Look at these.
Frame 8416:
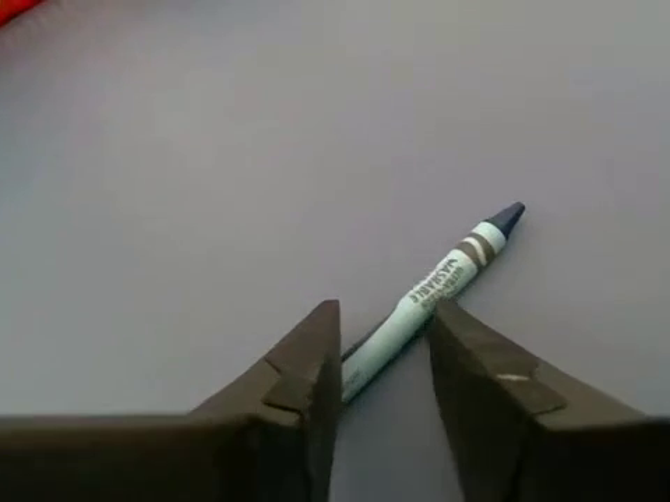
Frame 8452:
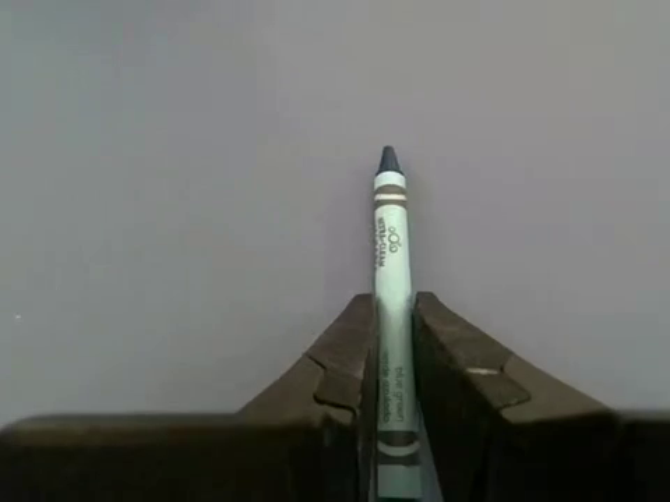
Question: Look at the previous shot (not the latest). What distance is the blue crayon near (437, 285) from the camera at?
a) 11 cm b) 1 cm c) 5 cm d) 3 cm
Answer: a

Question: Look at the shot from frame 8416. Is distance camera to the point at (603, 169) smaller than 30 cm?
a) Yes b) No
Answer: a

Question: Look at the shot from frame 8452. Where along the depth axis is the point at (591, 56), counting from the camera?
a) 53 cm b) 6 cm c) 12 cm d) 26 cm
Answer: c

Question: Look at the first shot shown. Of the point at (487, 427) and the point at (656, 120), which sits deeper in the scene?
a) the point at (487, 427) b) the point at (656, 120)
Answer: b

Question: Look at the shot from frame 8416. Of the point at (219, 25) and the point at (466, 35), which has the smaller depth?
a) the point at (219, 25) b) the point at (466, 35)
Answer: b

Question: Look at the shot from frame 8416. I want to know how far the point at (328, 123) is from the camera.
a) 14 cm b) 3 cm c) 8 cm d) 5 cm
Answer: a

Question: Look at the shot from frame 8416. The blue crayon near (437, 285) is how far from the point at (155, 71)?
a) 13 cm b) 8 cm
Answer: a

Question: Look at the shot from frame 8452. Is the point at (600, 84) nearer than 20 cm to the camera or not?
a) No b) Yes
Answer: b

